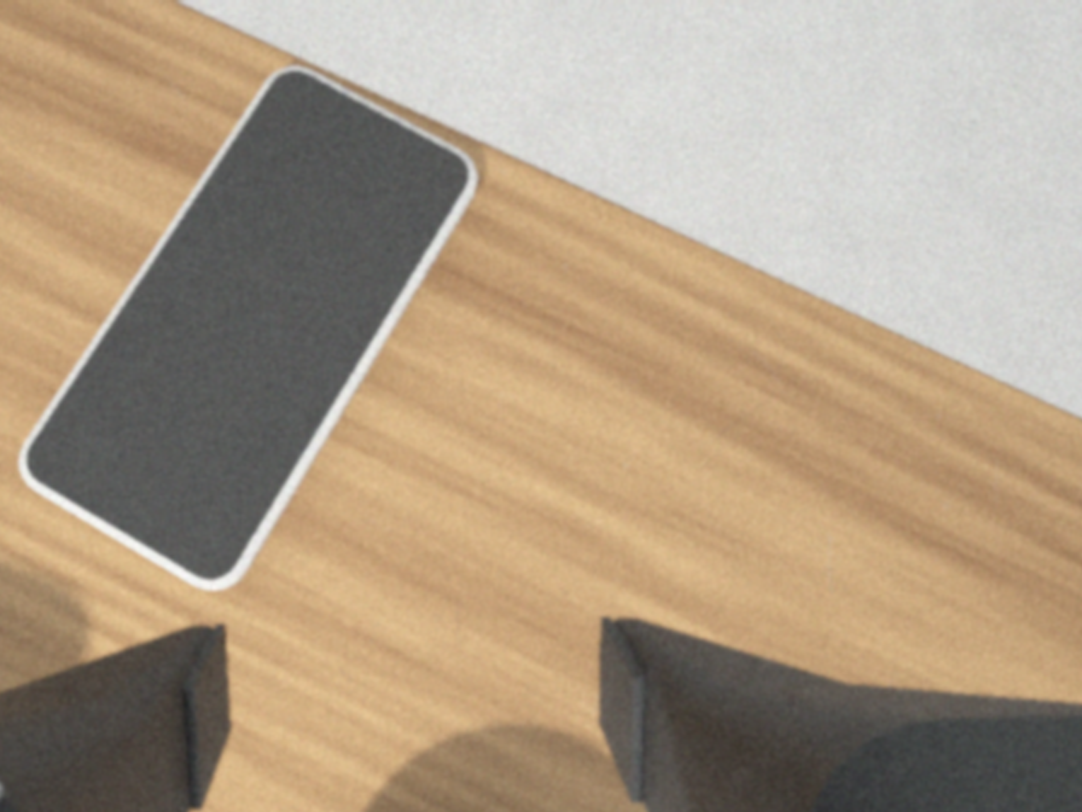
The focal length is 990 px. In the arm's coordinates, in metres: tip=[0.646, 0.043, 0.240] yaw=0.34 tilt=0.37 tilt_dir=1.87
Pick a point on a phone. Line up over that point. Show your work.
Phone: at (249, 327)
Where the gripper would land: (403, 651)
Offset right in the picture ≈ -0.041 m
Offset up in the picture ≈ 0.088 m
Picture right, in the arm's axes = (cos(yaw), sin(yaw)) = (cos(0.34), sin(0.34)) = (0.943, 0.333)
Picture up, in the arm's axes = (-sin(yaw), cos(yaw)) = (-0.333, 0.943)
Move = offset right × picture right + offset up × picture up = -0.041 × (0.943, 0.333) + 0.088 × (-0.333, 0.943) = (-0.068, 0.069) m
Goal = tip + move = (0.646, 0.043) + (-0.068, 0.069) = (0.578, 0.112) m
Length of the move = √((-0.068)² + 0.069²) = 0.097 m
Lined up before moving (within 0.02 m)? 0.097 ≥ 0.02, so no
